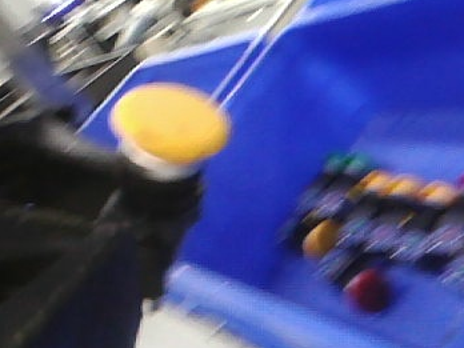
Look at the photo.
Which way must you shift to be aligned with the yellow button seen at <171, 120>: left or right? left
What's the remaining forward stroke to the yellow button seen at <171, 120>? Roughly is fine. 4 in
